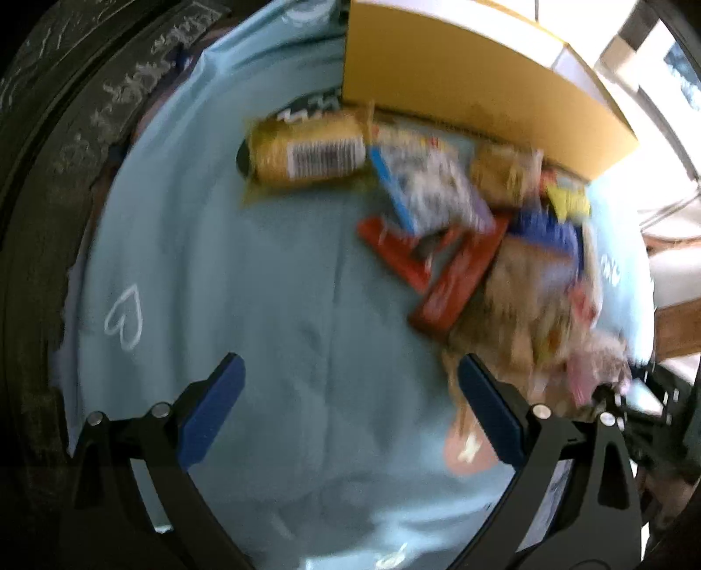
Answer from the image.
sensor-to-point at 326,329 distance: 0.177 metres
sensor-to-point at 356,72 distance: 0.170 metres
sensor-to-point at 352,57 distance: 0.155 metres
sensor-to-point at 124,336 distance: 0.152 metres
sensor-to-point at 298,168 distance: 0.170 metres
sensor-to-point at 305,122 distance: 0.162 metres
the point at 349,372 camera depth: 0.171 metres
